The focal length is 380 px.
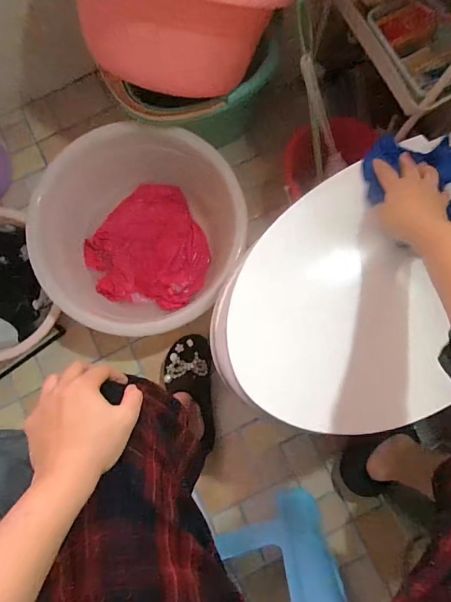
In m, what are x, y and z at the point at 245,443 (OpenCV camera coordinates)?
(0.048, 0.350, 0.943)

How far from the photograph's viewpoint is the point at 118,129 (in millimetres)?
921

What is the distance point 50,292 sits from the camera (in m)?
0.80

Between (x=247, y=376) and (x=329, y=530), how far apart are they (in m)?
0.59

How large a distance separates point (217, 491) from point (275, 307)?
567 millimetres

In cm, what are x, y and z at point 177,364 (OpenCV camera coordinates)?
(-11.0, 14.7, 88.5)

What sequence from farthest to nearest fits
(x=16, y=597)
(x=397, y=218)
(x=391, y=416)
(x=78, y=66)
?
(x=78, y=66) > (x=391, y=416) > (x=397, y=218) > (x=16, y=597)

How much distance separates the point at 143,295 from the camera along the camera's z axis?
96.8 cm

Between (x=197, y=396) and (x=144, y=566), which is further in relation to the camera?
(x=197, y=396)

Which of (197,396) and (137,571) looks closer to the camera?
(137,571)

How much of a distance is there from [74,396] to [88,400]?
0.01m

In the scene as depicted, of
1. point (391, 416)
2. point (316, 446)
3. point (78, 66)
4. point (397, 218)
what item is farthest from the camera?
point (78, 66)

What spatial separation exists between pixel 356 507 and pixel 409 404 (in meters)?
0.52

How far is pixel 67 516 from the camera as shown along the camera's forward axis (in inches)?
12.54

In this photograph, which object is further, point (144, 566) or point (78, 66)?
point (78, 66)

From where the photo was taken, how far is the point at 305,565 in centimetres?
64.9

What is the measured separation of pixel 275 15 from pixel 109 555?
0.88 metres

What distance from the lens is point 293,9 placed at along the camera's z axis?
71.2 centimetres

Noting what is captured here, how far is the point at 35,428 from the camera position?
1.219 feet

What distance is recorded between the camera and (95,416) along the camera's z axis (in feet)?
1.19

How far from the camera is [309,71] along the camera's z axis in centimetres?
77.6

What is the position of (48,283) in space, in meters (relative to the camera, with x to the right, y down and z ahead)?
(-0.370, -0.036, 0.807)

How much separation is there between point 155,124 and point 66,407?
70.7 cm
